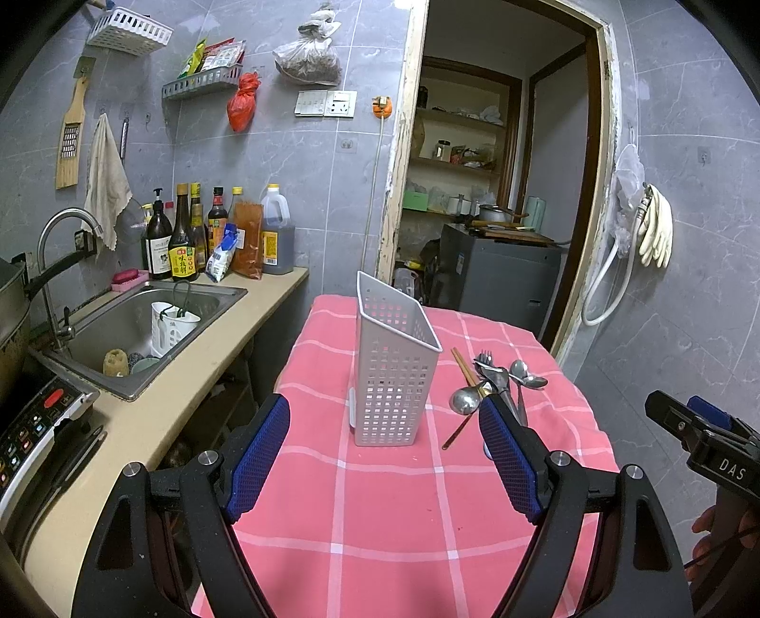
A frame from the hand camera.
The real-world width of the perforated metal box @ x=399, y=346 is close to 7.2 centimeters.
Along its longest axis, the perforated metal box @ x=399, y=346 measures 17.6 centimeters.
Seen from the camera, the pink checked cloth @ x=349, y=531 lies at a depth of 20.4 centimeters.
